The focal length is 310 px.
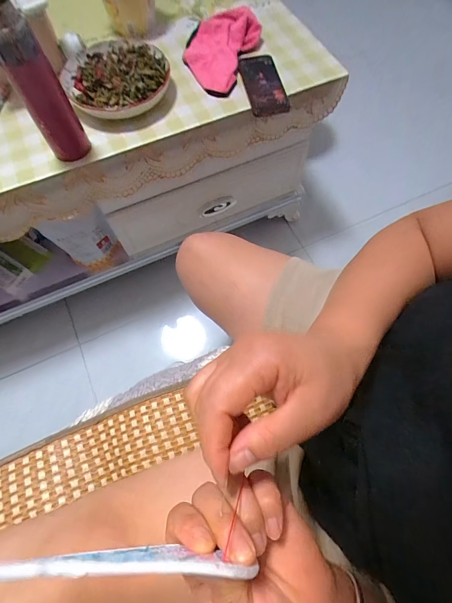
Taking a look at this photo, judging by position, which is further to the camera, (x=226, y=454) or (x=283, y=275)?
(x=283, y=275)

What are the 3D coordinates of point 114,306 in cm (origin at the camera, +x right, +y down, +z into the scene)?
(-36.7, 1.7, 101.3)

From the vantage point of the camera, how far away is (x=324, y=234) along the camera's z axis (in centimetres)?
113.9

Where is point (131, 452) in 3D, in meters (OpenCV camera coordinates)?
(-0.142, 0.227, 0.461)

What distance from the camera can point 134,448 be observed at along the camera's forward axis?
1.515 feet

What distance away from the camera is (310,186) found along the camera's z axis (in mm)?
1022

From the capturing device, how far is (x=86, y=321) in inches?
38.40

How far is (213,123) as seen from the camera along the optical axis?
2.076ft

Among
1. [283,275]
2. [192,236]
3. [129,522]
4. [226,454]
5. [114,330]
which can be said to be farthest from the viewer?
[114,330]

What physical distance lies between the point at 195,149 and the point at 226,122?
86 millimetres

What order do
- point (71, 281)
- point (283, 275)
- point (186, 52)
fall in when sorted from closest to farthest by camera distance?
point (283, 275), point (186, 52), point (71, 281)

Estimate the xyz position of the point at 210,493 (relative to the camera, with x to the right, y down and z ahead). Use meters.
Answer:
(-0.010, 0.119, 0.191)

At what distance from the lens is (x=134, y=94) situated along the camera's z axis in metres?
0.60

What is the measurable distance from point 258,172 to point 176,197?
10.02 inches

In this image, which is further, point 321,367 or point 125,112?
point 125,112

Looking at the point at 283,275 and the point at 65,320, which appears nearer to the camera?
the point at 283,275

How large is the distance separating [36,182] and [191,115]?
0.32 meters

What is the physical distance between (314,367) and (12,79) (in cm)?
58.6

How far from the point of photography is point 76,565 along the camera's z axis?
13.1 cm

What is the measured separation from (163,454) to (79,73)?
740 mm

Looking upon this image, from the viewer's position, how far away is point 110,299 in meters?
1.00

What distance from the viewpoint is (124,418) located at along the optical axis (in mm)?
483
